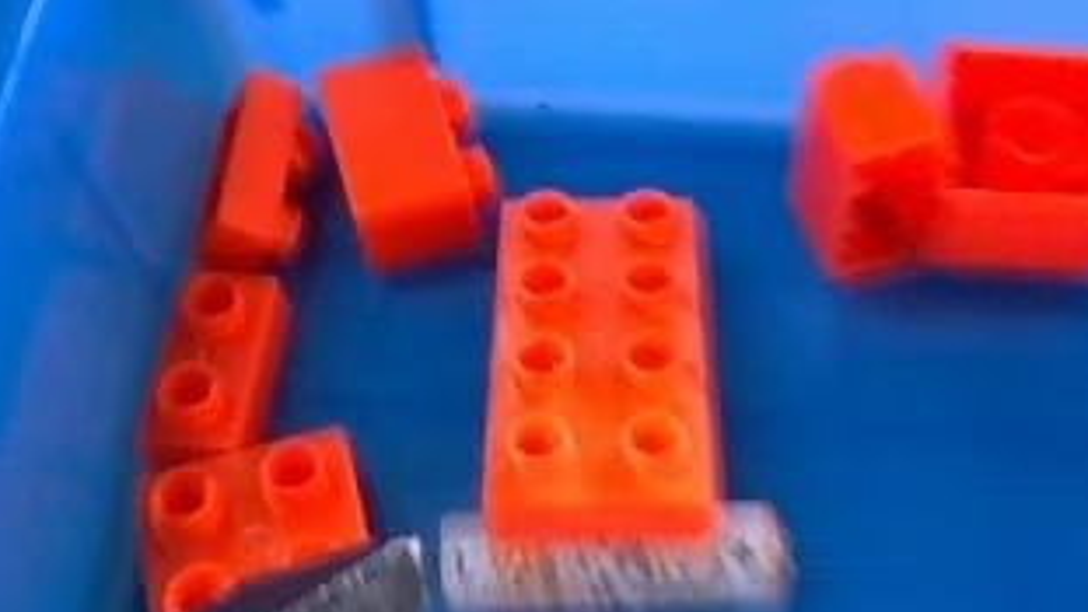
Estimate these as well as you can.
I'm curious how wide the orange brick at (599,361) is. 3.1 cm.
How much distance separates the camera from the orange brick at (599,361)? 19.8 cm.
